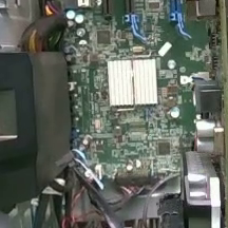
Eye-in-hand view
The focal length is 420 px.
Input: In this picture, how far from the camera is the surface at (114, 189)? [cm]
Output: 40.6 centimetres
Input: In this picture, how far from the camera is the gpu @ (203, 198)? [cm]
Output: 13.0 centimetres
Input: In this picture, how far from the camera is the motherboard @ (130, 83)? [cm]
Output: 38.4 centimetres
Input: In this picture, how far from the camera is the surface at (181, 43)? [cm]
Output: 37.8 centimetres
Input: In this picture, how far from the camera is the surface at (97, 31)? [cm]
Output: 38.6 centimetres
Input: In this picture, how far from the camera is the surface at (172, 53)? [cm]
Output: 38.0 centimetres
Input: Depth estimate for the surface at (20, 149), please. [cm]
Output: 27.9 centimetres
